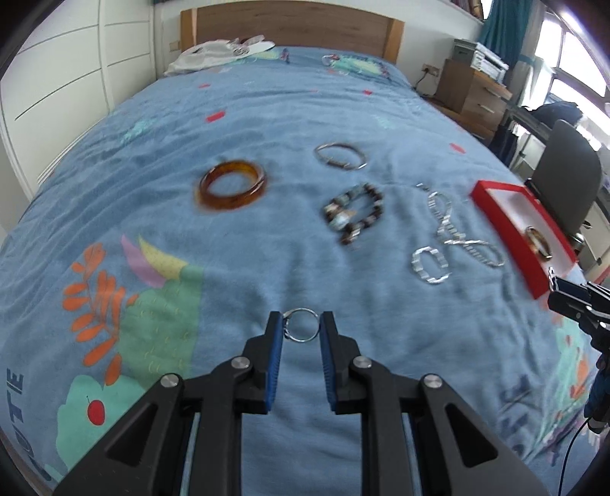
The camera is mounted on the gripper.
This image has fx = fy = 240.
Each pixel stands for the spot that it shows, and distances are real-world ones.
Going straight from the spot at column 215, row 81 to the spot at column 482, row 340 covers 93 cm.
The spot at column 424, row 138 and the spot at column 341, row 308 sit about 46 cm from each other.
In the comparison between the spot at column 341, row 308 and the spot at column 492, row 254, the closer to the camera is the spot at column 341, row 308.
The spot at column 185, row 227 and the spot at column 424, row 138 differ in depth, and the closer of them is the spot at column 185, row 227.
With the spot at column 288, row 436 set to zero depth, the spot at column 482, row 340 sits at 4 cm.
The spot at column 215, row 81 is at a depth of 60 cm.
